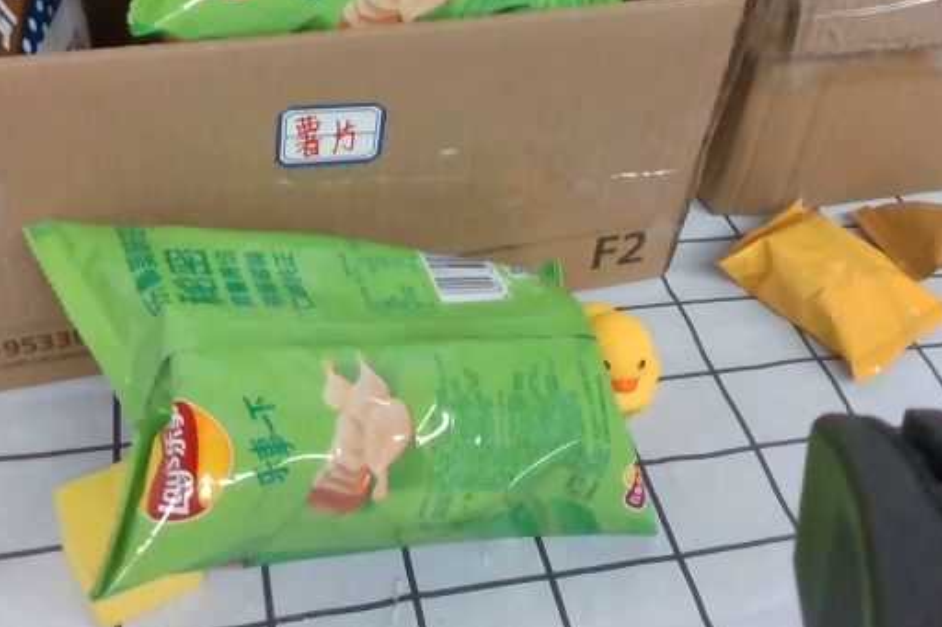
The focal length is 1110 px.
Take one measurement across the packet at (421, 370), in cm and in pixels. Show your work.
True size ≈ 16.4 cm
Endpoints: (122, 405), (597, 350)
Size in the image = √((597 − 122)² + (405 − 350)²) = 478 px
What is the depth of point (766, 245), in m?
0.503
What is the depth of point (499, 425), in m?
0.370
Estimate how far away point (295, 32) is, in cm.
37.0
